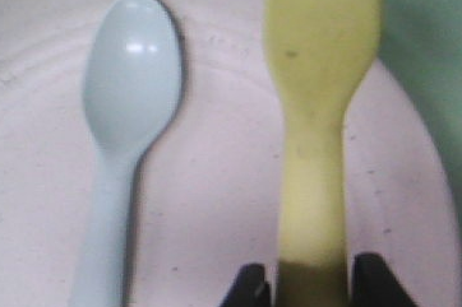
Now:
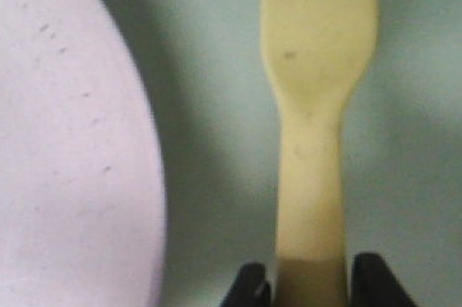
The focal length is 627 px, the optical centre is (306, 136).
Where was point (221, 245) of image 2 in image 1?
out of view
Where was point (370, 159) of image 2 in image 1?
out of view
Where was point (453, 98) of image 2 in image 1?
out of view
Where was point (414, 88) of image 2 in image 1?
out of view
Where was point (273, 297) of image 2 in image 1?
on the gripper
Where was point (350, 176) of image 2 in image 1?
out of view
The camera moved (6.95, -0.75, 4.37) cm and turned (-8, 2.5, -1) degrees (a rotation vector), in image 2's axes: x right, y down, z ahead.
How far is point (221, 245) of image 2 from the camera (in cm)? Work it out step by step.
In image 1: out of view, so can't triangulate
Estimated depth ≈ 17.3 cm
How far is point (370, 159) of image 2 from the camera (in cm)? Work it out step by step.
In image 1: out of view, so can't triangulate
Estimated depth ≈ 17.6 cm
